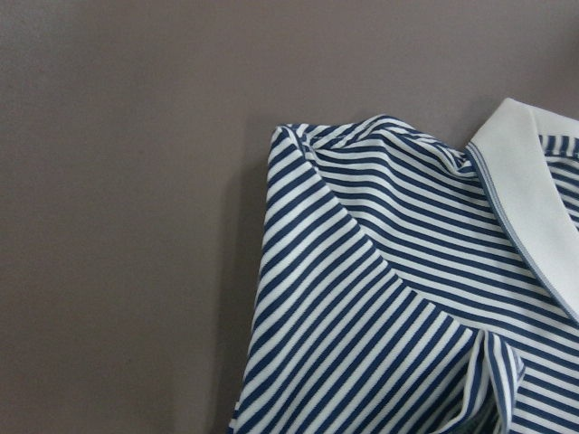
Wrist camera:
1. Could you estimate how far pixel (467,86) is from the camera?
23.7 cm.
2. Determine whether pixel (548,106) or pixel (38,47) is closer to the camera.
Pixel (38,47).
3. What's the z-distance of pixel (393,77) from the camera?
23.0 cm.
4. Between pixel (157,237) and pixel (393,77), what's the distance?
15.0 cm.
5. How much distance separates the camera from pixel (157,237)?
18.1 cm.
